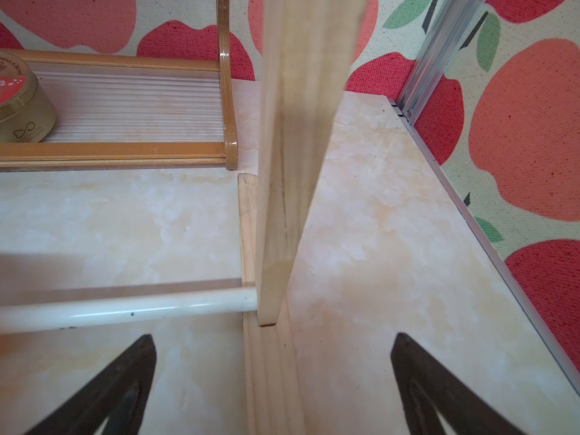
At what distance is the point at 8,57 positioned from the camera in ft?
0.658

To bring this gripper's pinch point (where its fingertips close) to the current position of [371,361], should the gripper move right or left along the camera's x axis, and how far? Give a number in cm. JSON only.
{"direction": "right", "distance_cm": 5.9}

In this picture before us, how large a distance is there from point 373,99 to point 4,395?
1.552ft

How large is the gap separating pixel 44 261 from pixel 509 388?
32.1cm

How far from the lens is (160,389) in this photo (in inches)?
5.16

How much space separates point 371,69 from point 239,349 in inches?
17.14

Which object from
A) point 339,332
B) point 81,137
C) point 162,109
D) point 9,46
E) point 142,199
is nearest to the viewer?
point 339,332

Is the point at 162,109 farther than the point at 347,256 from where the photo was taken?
Yes

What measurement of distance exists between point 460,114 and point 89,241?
48.6 centimetres

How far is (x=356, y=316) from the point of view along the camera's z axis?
0.588 ft

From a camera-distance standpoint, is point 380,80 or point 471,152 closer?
point 471,152

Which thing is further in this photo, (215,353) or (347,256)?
(347,256)

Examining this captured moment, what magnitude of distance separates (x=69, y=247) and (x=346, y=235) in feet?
0.712

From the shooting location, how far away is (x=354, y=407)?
0.147m

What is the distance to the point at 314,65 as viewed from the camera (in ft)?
0.160

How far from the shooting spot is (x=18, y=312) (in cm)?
11.5

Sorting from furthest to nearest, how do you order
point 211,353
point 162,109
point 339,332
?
point 162,109 > point 339,332 > point 211,353

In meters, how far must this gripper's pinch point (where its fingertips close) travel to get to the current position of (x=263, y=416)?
0.058

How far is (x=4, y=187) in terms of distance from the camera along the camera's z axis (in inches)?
7.05

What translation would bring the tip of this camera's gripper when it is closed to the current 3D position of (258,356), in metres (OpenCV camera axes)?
(-0.012, 0.027, 0.046)

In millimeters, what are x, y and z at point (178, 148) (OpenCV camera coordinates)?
(-102, -59, 213)

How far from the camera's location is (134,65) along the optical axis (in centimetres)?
29.7

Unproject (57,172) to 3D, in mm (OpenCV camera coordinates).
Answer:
(-206, -37, 198)

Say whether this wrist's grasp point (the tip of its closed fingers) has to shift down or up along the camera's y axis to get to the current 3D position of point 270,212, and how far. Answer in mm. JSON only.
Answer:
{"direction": "up", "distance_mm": 50}

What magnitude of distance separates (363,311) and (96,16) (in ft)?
1.517

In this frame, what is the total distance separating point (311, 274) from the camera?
0.191m

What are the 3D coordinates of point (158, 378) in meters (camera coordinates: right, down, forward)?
(-0.074, 0.084, 0.133)
